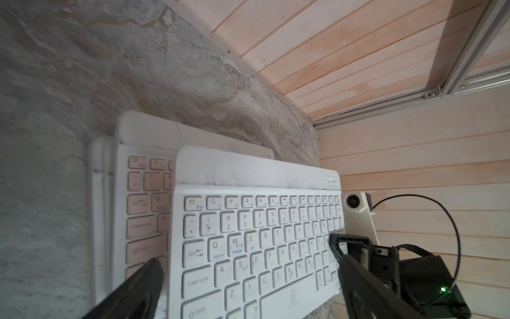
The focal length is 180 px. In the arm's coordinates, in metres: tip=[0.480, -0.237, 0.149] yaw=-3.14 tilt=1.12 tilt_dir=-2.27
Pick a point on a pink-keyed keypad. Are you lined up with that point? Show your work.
Pink-keyed keypad: pixel (146, 209)
Where the gripper would land if lowered vertically: (197, 254)
Error right in the image ≈ -0.015 m
Error up in the image ≈ 0.029 m
Image right, in the arm's axes = (cos(yaw), sin(yaw)) = (cos(-3.14), sin(-3.14)) = (-1.000, -0.002)
Image up, in the arm's axes = (-sin(yaw), cos(yaw)) = (0.002, -1.000)
Move = error right · image right + error up · image up = -0.015 · (-1.000, -0.002) + 0.029 · (0.002, -1.000) = (0.015, -0.029) m
Goal = tip + move = (0.480, -0.237) + (0.015, -0.029) = (0.495, -0.266) m
Distance to move = √(0.015² + (-0.029)²) = 0.033 m
Lined up (within 0.02 m)? 0.033 ≥ 0.02, so no
